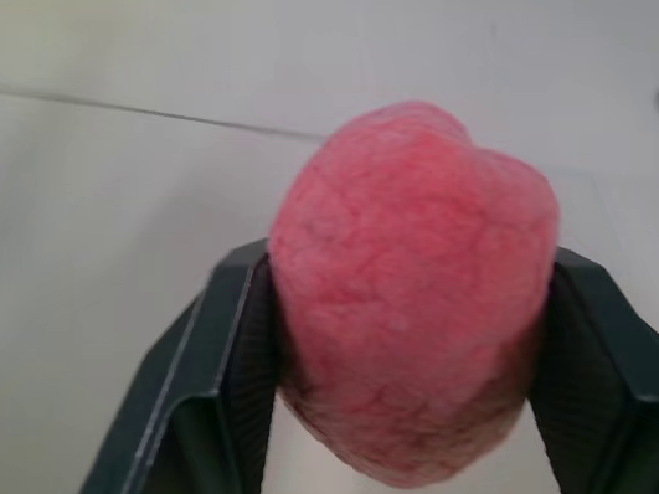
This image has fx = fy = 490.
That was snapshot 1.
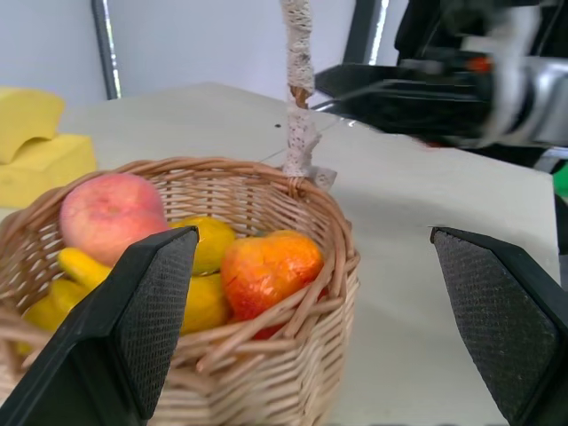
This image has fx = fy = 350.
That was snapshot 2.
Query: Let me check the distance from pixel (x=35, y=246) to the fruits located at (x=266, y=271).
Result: around 13.7 centimetres
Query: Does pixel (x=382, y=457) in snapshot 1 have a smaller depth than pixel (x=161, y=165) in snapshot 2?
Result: yep
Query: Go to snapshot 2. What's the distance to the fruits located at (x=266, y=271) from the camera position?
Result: around 17.5 centimetres
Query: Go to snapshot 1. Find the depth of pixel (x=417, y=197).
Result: around 6.5 centimetres
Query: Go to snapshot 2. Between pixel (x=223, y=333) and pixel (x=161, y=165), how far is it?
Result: around 17.9 centimetres
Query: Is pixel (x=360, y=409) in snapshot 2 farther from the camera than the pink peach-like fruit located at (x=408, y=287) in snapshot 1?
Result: yep
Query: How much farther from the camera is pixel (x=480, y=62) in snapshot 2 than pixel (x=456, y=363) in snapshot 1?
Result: 13.3 centimetres
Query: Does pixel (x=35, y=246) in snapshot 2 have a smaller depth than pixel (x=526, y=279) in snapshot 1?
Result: nope
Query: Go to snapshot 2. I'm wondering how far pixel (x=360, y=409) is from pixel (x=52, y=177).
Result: around 36.9 centimetres
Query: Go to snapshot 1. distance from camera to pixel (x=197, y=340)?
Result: around 6.4 centimetres
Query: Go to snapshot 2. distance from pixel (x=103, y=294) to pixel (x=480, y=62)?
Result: around 22.3 centimetres
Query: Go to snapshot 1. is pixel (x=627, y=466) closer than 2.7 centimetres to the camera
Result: nope
